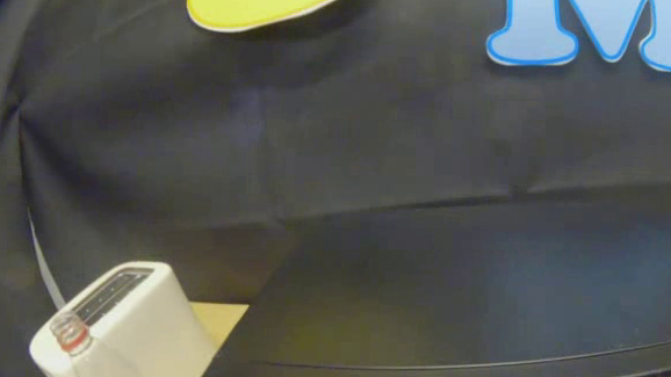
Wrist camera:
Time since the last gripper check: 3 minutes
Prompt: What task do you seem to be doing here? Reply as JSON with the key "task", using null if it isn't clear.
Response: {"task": null}

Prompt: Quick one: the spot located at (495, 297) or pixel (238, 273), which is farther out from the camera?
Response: pixel (238, 273)

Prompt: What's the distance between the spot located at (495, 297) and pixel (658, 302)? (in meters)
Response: ~0.099 m

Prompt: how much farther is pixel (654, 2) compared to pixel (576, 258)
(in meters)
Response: ~0.089 m

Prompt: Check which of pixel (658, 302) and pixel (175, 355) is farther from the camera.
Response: pixel (175, 355)

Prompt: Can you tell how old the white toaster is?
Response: No, I can't tell the toaster's age from the photo.

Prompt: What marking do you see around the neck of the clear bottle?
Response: a red ring

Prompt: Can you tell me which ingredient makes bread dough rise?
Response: yeast

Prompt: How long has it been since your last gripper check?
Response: It has been 3 minutes since my last gripper check.

